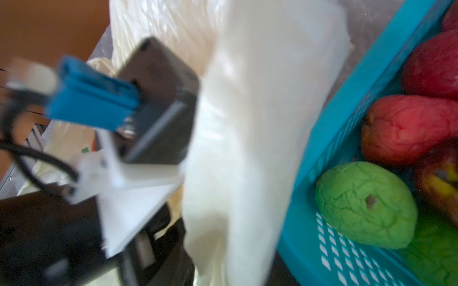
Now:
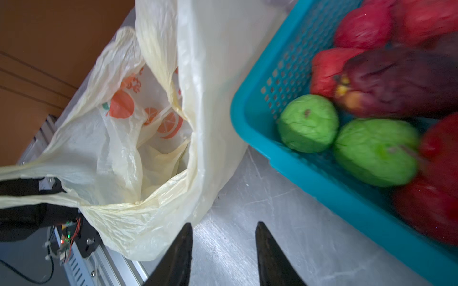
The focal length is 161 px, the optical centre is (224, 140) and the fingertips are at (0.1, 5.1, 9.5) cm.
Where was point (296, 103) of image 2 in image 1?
[352, 177]
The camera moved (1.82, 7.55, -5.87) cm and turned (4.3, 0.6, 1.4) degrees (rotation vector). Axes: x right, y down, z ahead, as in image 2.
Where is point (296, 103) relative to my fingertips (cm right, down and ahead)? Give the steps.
Same point in image 1: (352, 177)
Lens distortion: small
Corrected for the turn = (352, 177) rotated by (-4.3, -0.6, -1.4) degrees = (353, 186)
Shift in y = 186 - 103 = 83 px
Pixels from centre = 186 - 140 = 46 px
Depth = (focal length * move down - pixels from centre * move ahead) / shift = (161 * 7.55 - 46 * (-5.87)) / 83 = (1215.55 - (-270.02)) / 83 = 1485.57 / 83 = 17.9 cm
Right of the camera ~ 8.1 cm
Down from the camera ~ -3.9 cm
Offset = (right, down, depth) - fingertips = (8.1, -3.9, 17.9) - (0.1, 5.1, 9.5) = (8.0, -9.0, 8.4) cm
Between the fingers? no
